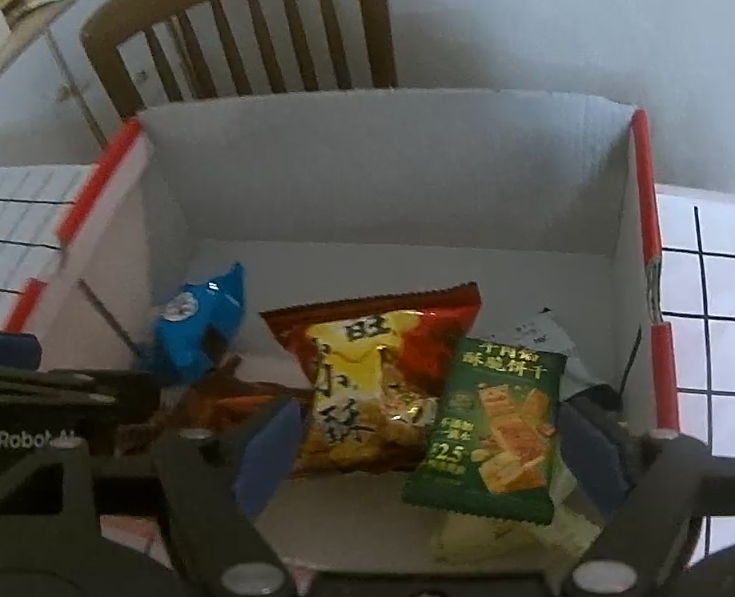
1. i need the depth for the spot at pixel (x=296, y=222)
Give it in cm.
About 37.0 cm
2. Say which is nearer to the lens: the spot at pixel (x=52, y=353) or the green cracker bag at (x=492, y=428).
The green cracker bag at (x=492, y=428)
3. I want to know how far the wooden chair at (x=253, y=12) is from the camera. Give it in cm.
About 83.0 cm
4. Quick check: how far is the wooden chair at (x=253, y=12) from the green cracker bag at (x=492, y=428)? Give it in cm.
About 81.1 cm
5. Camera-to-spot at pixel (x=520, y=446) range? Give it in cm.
About 21.3 cm
